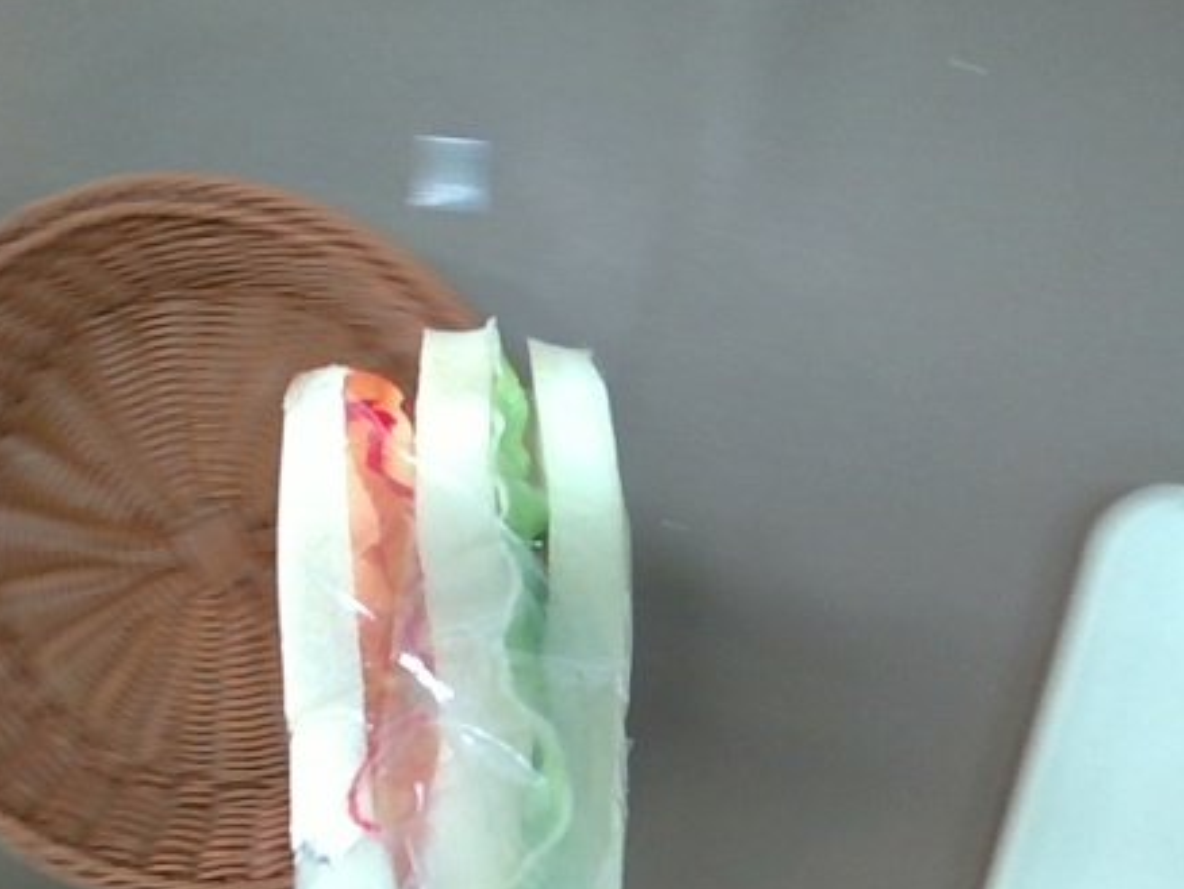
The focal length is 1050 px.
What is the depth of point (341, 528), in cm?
13.2
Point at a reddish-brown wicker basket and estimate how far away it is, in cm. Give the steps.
Position in the image: (60, 441)
Opposite edges: (8, 842), (217, 182)
Span in the image = √((217 - 8)² + (842 - 182)²) = 692 px
True span ≈ 28.1 cm
Distance = focal length · true span / span in the image = 1050 · 28.1 / 692 = 42.6 cm
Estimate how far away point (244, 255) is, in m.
0.42
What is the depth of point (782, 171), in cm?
43.6
